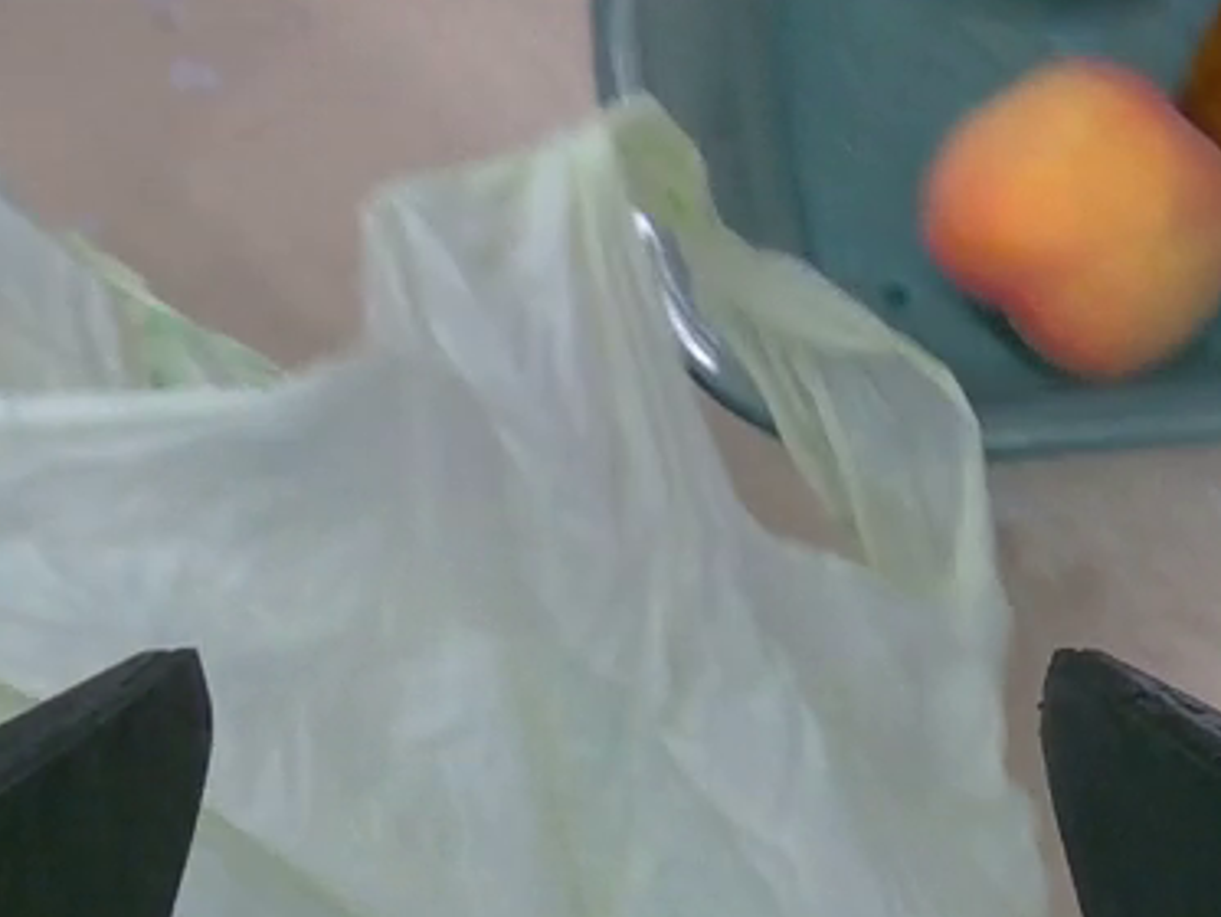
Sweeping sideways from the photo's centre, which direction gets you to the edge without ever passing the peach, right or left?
left
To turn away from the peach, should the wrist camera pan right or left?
left
